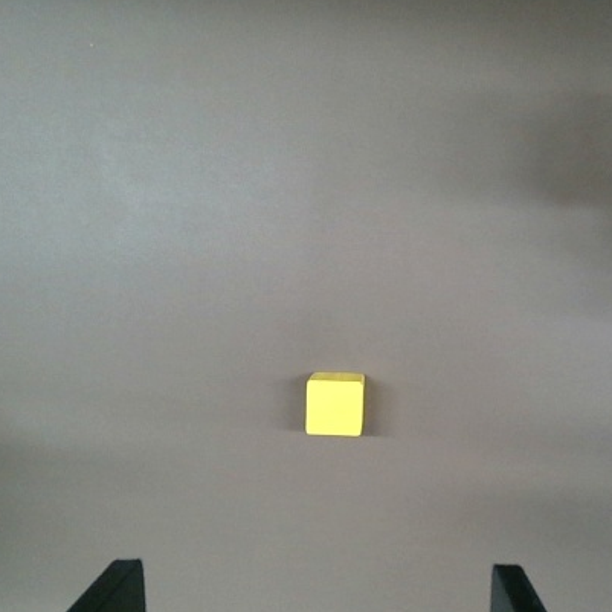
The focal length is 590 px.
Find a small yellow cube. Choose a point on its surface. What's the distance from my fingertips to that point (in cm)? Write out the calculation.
Where the fingertips would meet: at (323, 579), depth ≈ 16.4 cm
Small yellow cube: at (334, 405), depth ≈ 51.9 cm
Forward = object depth - fingertip depth = 51.9 - 16.4 = 35.5 cm
Right of the fingertips ≈ -1.3 cm
Down from the fingertips ≈ -2.4 cm
Distance = sqrt(forward^2 + right^2 + down^2) = sqrt(35.5^2 + (-1.3)^2 + (-2.4)^2) = 35.6 cm
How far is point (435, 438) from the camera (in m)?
0.576
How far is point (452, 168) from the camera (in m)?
0.540
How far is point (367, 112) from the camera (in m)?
0.537
